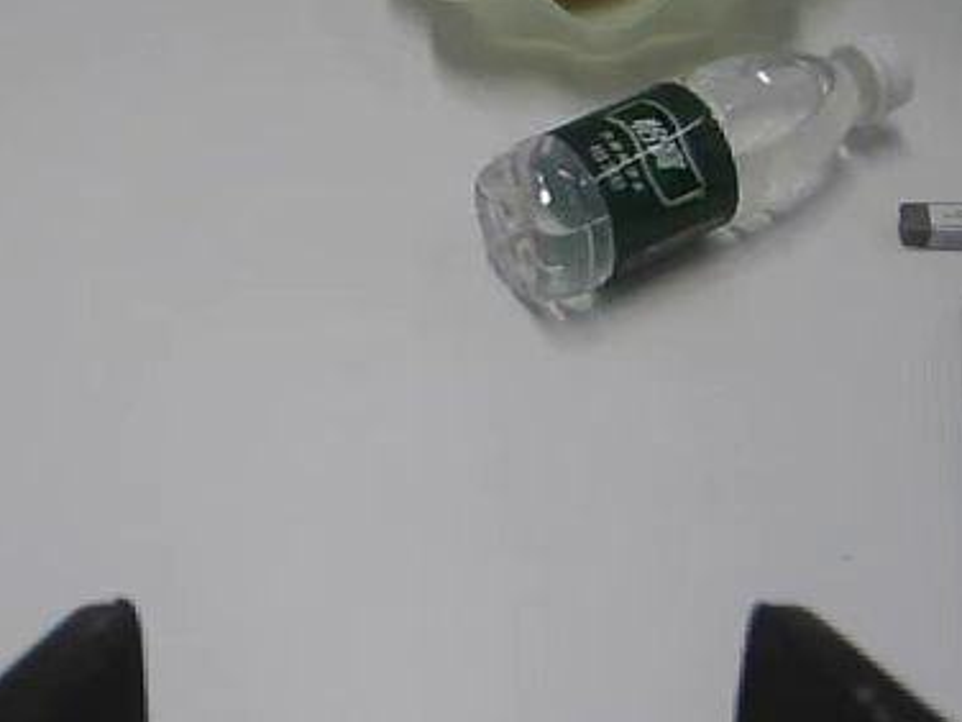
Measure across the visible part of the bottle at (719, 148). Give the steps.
Physical size ~ 18.0 cm
Endpoints: (490, 254), (904, 64)
Size in pixels = sqrt((904 - 490)**2 + (254 - 64)**2) = 456 px
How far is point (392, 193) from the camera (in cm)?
51.3
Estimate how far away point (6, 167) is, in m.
0.544
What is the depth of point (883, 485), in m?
0.403
